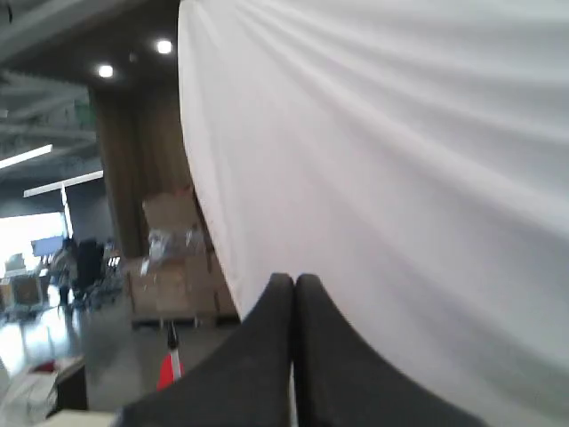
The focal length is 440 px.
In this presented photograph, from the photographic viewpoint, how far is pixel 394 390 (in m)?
0.065

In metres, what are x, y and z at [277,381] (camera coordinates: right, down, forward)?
(-0.001, 0.028, 0.067)

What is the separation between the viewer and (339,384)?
66 mm

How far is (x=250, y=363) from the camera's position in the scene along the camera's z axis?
7.3cm

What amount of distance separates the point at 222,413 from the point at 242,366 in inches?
0.63

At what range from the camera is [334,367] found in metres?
0.072

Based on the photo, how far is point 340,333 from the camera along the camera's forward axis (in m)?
0.086

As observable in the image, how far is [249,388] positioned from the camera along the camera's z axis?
0.063 metres

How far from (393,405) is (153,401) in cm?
3.2

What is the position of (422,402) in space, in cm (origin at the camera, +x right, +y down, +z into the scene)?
(1.9, 2.8, 6.1)

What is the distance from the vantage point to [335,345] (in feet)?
0.263

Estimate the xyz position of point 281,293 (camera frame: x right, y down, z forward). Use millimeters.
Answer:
(0, 23, 103)

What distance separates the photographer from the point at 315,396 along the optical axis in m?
0.065

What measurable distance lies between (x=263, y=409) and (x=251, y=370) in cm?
1.4

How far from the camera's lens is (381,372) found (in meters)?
0.071

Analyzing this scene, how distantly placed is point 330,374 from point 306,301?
1.16 inches
